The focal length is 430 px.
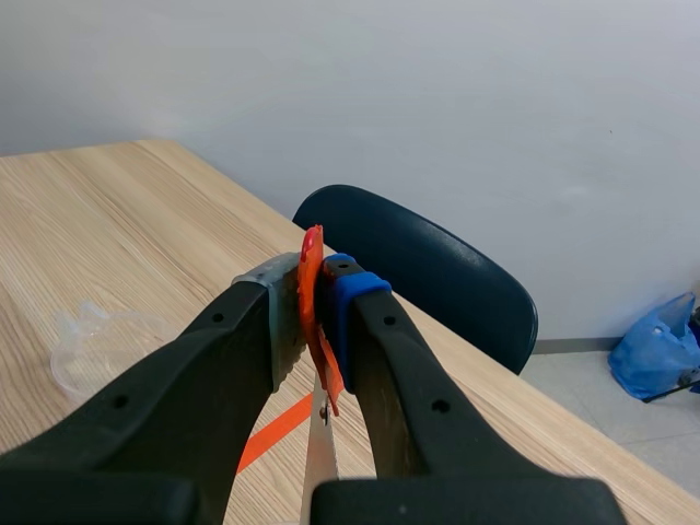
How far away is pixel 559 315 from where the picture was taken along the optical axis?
62.54 inches

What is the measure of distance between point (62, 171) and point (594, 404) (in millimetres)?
1767

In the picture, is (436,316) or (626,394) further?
(626,394)

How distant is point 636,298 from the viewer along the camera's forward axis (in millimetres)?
1617

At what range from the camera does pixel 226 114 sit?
0.881m

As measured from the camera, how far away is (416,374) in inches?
2.80

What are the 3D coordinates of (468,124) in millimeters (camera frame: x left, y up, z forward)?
(-267, 324, 1017)

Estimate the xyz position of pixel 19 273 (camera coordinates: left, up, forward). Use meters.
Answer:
(0.405, -0.017, 0.506)

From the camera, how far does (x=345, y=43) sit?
0.843 m

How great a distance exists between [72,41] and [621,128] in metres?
1.259

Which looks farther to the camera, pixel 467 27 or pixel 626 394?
pixel 626 394

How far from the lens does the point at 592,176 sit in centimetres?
120.4

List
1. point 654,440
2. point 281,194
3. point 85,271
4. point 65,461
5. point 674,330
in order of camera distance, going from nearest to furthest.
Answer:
point 65,461, point 85,271, point 281,194, point 654,440, point 674,330

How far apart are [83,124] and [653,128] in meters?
1.375

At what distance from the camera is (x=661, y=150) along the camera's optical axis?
3.922 feet

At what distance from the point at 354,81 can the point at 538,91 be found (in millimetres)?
447

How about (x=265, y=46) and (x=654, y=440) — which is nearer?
(x=265, y=46)

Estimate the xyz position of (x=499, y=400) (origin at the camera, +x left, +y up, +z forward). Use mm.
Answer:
(-174, -171, 519)

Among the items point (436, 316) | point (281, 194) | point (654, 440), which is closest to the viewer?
point (436, 316)

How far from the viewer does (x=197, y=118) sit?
0.873 meters

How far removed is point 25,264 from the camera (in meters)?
0.520

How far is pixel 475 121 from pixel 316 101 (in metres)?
0.384

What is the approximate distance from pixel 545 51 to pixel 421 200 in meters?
0.437
